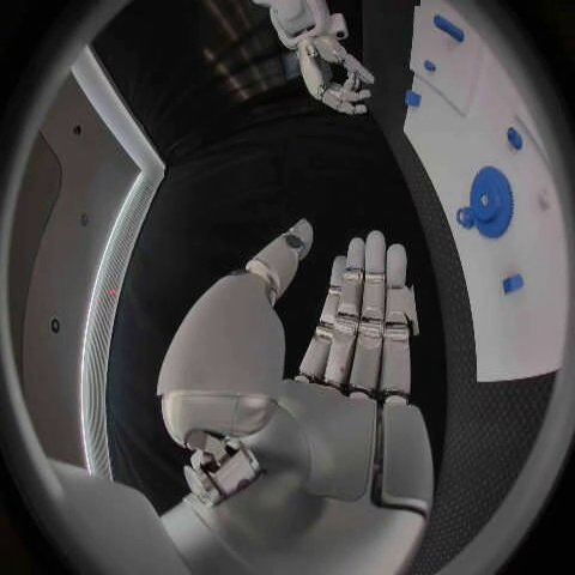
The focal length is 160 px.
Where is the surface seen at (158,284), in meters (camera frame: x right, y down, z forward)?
(-0.674, -0.017, 0.676)

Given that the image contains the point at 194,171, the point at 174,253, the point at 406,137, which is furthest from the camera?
the point at 194,171

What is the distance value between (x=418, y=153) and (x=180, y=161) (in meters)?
1.83

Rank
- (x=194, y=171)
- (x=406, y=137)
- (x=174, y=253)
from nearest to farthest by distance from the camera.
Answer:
(x=406, y=137)
(x=174, y=253)
(x=194, y=171)

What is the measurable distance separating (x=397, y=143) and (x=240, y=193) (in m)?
0.72

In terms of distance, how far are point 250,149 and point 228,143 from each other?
332 millimetres

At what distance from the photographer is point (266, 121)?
40.17 inches

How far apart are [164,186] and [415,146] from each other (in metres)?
1.74

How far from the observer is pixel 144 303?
2.118 feet

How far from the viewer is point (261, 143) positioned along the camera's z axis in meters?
0.90

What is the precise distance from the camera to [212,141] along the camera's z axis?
1.14 metres

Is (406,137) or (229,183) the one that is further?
(229,183)

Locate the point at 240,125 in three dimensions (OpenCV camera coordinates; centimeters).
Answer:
(-42.5, -110.6, 107.8)

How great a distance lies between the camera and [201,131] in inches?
41.78

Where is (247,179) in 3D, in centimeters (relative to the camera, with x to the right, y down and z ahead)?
(-23.7, -48.2, 80.5)

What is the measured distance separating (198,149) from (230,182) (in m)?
0.80

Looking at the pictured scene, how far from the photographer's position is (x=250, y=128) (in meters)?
1.04

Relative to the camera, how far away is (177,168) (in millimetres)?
1188

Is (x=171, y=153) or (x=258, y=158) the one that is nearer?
(x=258, y=158)

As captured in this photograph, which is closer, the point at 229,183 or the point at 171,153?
the point at 229,183

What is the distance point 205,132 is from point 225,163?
53.3 centimetres

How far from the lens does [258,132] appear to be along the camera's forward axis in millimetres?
978

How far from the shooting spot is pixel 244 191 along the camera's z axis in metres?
0.77
